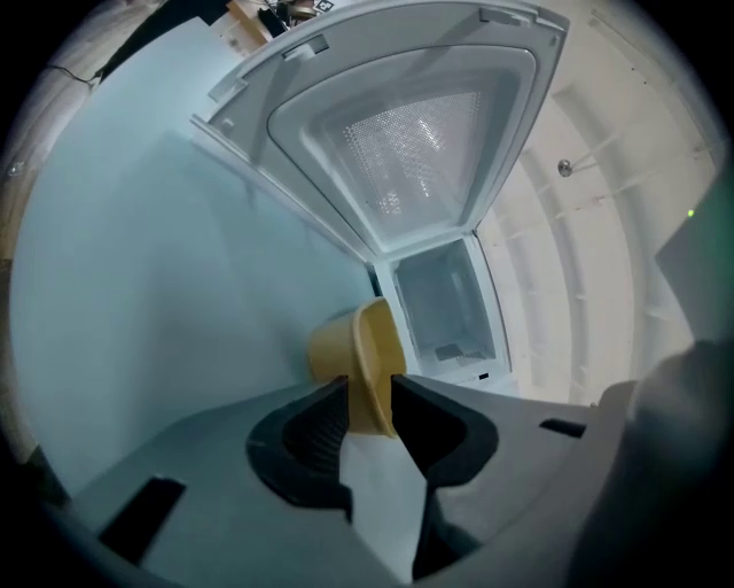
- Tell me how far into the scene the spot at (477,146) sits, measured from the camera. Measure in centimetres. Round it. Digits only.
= 13
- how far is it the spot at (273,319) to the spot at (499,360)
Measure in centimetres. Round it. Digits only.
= 43
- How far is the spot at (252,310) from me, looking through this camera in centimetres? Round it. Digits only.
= 9
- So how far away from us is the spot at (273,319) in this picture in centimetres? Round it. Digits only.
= 11
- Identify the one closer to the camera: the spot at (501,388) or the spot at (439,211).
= spot at (439,211)
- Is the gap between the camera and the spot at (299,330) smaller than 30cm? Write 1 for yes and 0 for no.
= 1
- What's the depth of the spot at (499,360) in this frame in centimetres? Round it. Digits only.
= 32
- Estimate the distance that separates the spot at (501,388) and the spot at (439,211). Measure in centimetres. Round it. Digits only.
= 38
